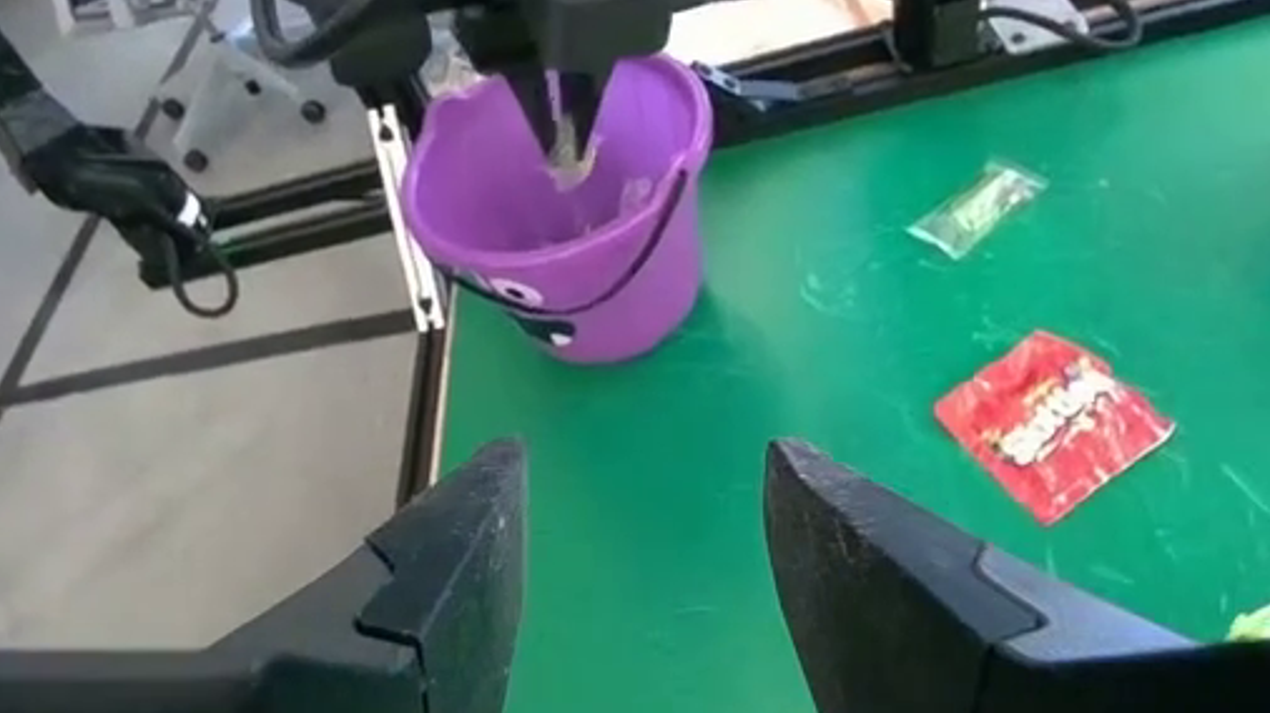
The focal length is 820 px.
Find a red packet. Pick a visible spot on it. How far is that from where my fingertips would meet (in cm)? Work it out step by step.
Where the fingertips would meet: at (665, 488), depth ≈ 10.9 cm
Red packet: at (1052, 425), depth ≈ 38.5 cm
Forward = object depth − fingertip depth = 38.5 − 10.9 = 27.6 cm
Right of the fingertips ≈ 21.1 cm
Down from the fingertips ≈ 1.8 cm
Total distance = √(forward² + right² + down²) = √(27.6² + 21.1² + 1.8²) = 34.8 cm
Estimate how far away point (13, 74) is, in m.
0.580
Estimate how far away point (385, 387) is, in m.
1.738
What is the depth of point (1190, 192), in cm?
44.7
